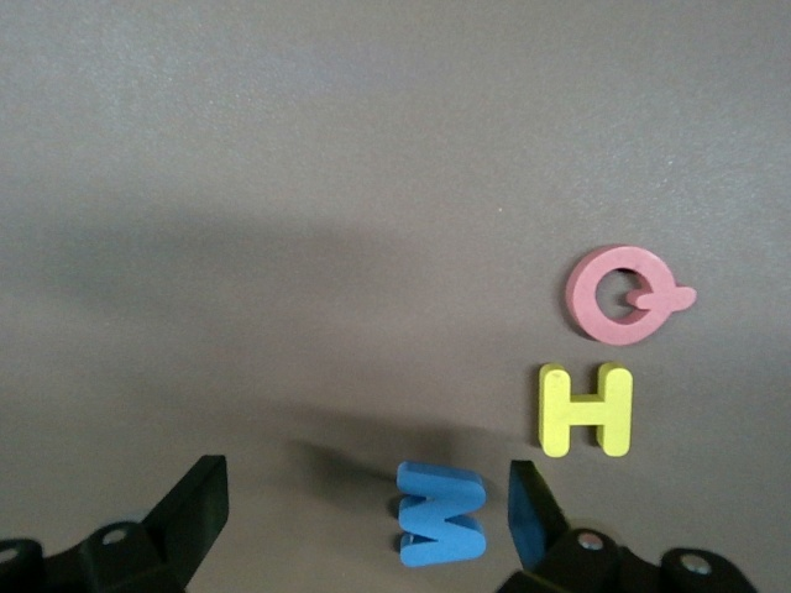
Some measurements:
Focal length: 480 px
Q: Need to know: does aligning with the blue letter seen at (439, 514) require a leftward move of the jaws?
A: No
